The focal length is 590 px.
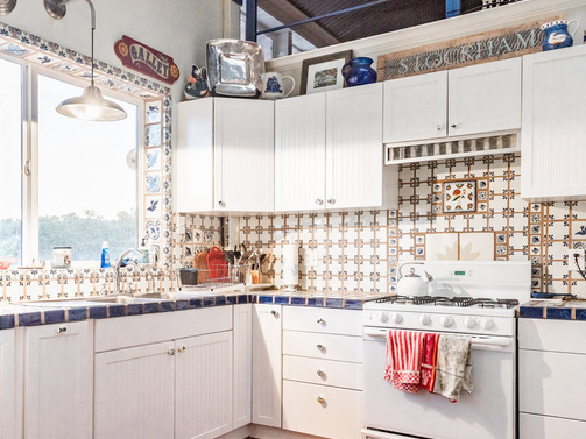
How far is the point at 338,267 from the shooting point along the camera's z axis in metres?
3.99

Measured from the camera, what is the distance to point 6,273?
2698mm

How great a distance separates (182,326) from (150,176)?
1.25 metres

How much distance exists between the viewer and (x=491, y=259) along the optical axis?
349 centimetres

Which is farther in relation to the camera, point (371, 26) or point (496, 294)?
point (371, 26)

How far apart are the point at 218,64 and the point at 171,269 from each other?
54.3 inches

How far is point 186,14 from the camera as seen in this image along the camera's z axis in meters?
4.05

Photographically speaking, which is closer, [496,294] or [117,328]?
[117,328]

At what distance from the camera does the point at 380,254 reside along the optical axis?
384 centimetres

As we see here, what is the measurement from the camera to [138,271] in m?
3.52

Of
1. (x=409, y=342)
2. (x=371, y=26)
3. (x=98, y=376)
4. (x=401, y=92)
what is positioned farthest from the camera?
(x=371, y=26)

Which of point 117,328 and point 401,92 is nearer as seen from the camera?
point 117,328

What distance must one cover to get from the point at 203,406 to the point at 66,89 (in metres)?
1.92

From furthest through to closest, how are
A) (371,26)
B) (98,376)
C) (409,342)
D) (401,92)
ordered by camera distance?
(371,26), (401,92), (409,342), (98,376)

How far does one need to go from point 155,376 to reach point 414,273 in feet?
5.25

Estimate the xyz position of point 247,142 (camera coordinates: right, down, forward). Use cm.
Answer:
(-31, -49, 389)

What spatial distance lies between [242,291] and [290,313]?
46 cm

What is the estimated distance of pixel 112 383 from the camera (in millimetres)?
2541

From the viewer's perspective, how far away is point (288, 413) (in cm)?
340

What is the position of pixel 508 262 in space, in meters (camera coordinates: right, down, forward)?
(1.18, 0.25, 3.37)

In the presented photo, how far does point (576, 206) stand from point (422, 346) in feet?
3.95

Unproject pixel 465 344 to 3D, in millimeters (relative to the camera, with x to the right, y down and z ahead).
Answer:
(794, 586, 2804)

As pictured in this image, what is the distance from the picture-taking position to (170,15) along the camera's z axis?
390 centimetres
